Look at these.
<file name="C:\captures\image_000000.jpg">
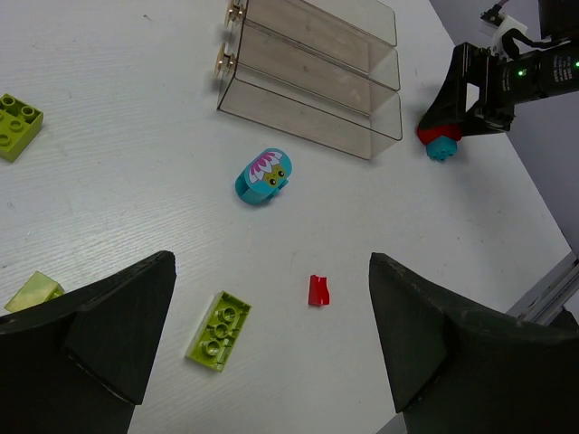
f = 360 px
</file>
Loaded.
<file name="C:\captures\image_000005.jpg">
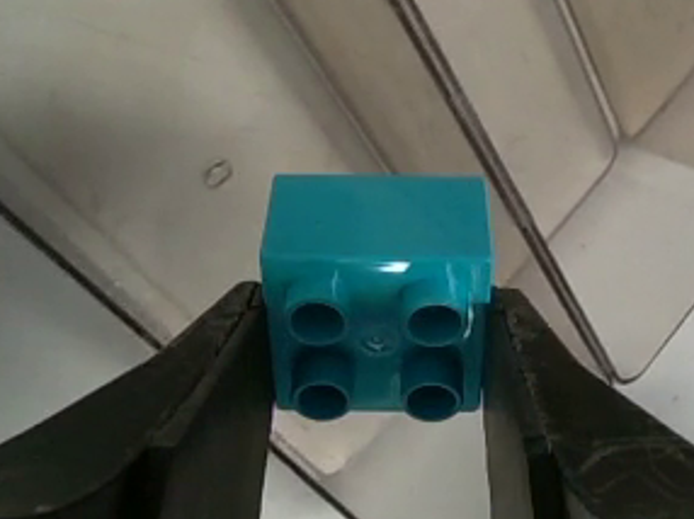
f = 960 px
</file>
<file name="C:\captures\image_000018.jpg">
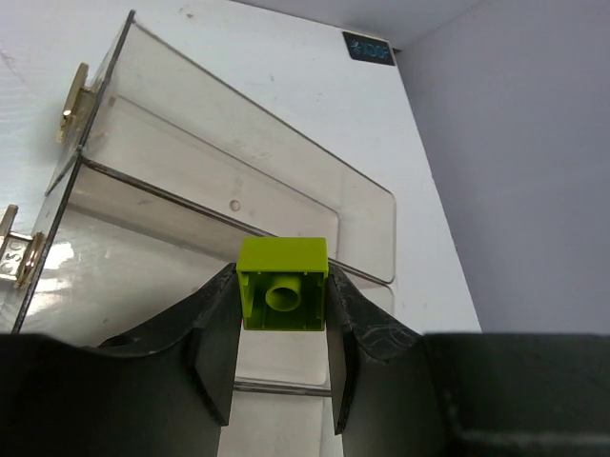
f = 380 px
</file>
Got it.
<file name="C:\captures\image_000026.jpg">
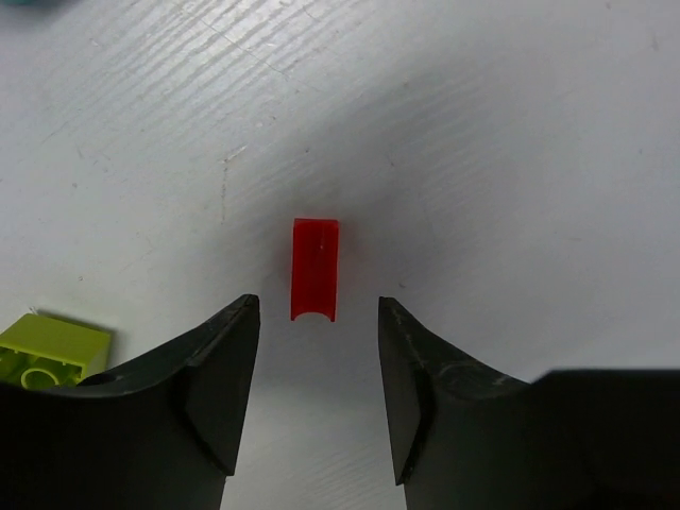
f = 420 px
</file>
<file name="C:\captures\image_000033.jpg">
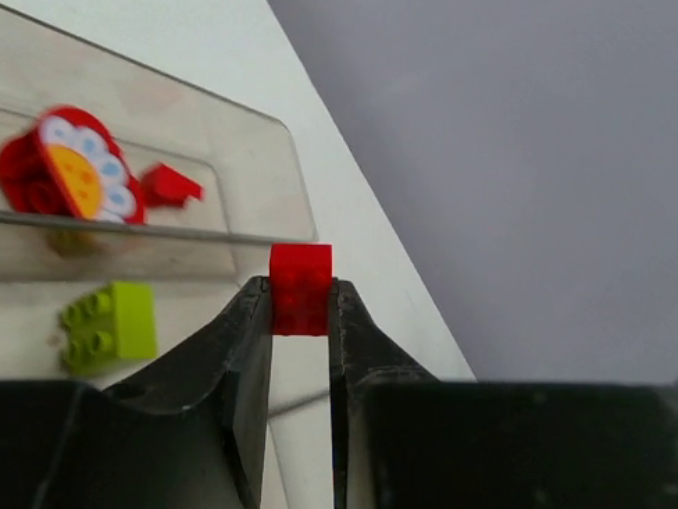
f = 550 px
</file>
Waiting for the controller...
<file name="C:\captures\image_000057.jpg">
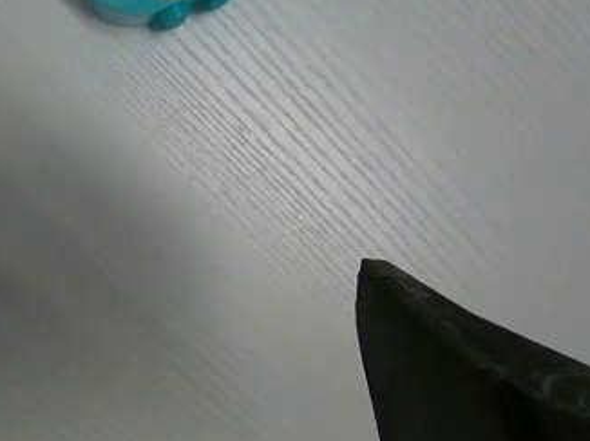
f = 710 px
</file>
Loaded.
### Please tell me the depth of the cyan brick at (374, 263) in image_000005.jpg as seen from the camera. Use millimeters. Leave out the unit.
128

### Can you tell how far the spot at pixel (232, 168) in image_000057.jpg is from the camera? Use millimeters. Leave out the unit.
255

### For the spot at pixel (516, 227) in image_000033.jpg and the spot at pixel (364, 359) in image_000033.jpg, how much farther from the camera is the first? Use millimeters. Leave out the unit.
538

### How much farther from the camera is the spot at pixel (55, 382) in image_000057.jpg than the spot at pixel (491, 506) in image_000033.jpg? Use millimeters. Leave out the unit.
218

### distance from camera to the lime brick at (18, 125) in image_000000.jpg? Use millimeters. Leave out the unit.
299

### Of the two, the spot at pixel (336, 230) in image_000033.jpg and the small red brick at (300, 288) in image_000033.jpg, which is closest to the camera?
small red brick at (300, 288) in image_000033.jpg

